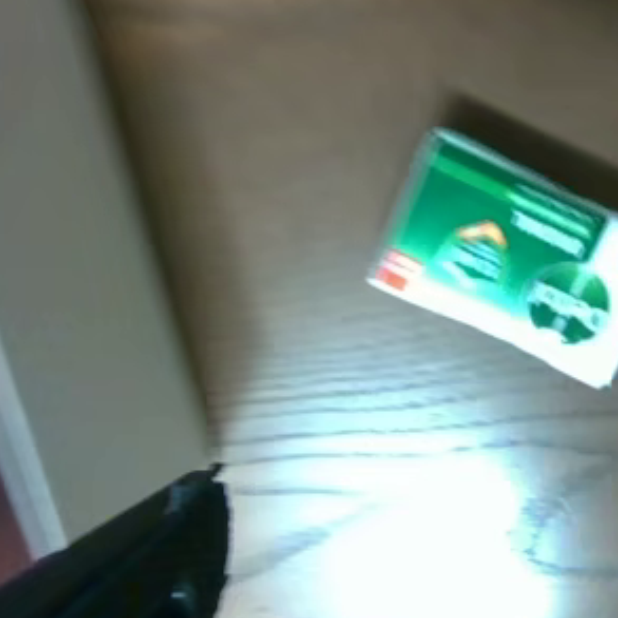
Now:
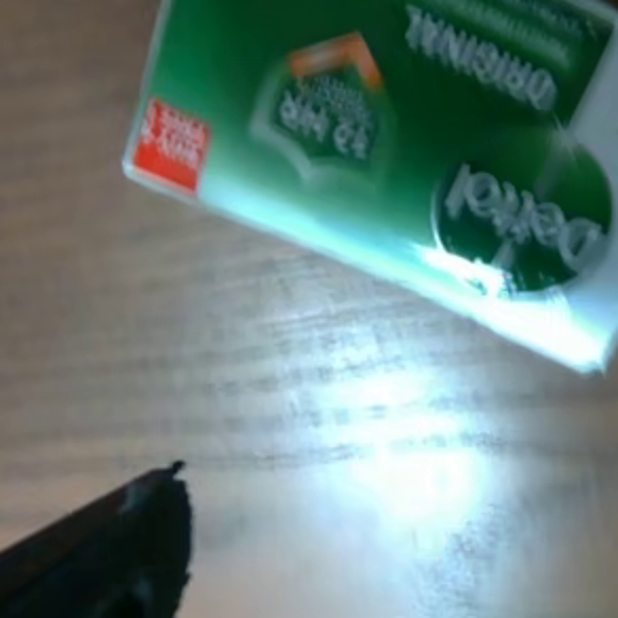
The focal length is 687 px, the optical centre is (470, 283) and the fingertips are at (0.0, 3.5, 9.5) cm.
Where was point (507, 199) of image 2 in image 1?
[559, 298]
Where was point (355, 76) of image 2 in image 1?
[490, 239]
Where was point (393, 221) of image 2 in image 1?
[506, 308]
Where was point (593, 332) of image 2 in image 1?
[605, 367]
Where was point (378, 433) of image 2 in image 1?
[481, 438]
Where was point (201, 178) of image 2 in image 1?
[409, 285]
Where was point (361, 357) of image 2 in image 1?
[475, 390]
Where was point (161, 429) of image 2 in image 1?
[354, 434]
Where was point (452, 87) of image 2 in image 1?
[535, 245]
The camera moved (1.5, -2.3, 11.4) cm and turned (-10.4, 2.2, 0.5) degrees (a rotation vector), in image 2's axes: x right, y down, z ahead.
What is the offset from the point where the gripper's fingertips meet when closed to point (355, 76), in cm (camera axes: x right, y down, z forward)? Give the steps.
Same point in image 1: (490, 239)
Lens distortion: small
Corrected for the turn = (490, 239) rotated by (10.4, -2.2, -0.5) degrees = (463, 111)
Disparity in x = 463 − 355 = 108 px
Pixels from centre = 463 − 470 = -7 px
Depth = (focal length × move right − pixels from centre × move ahead) / disparity = (687 × 1.5 − (-7) × 11.4) / 108 = (1030.5 − (-79.8)) / 108 = 1110.3 / 108 = 10.3 cm
Right of the camera = (x − centre x) × depth / focal length = (355 − 470) × 10.3 / 687 = -1.7 cm
Down from the camera = (y − centre y) × depth / focal length = (76 − 283) × 10.3 / 687 = -3.1 cm
From the fingertips = (right, down, depth) − fingertips = (-1.7, -3.1, 10.3) − (0.0, 3.5, 9.5) = (-1.7, -6.6, 0.8) cm
If I closed now, would that point be between the fingertips? no
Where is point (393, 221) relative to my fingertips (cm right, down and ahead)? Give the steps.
Same point in image 1: (506, 308)
Lens distortion: small
Corrected for the turn = (506, 308) rotated by (10.4, -2.2, -0.5) degrees = (479, 182)
Disparity in x = 479 − 393 = 86 px
Pixels from centre = 479 − 470 = 9 px
Depth = (focal length × move right − pixels from centre × move ahead) / disparity = (687 × 1.5 − 9 × 11.4) / 86 = (1030.5 − 102.6) / 86 = 927.9 / 86 = 10.8 cm
Right of the camera = (x − centre x) × depth / focal length = (393 − 470) × 10.8 / 687 = -1.2 cm
Down from the camera = (y − centre y) × depth / focal length = (221 − 283) × 10.8 / 687 = -1.0 cm
From the fingertips = (right, down, depth) − fingertips = (-1.2, -1.0, 10.8) − (0.0, 3.5, 9.5) = (-1.2, -4.5, 1.3) cm
If I closed now, would that point be between the fingertips? no
